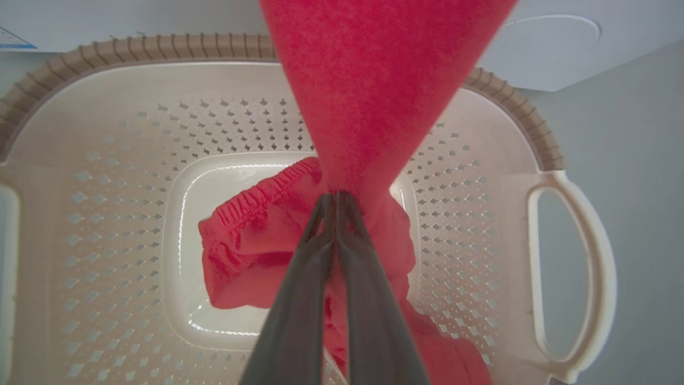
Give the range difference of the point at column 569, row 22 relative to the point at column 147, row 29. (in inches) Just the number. -1.2
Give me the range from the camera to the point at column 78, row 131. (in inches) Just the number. 5.7
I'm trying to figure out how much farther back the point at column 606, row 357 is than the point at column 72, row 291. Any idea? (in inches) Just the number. 6.9
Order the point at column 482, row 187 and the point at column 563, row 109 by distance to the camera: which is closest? point at column 482, row 187
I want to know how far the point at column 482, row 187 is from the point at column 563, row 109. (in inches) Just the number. 9.8
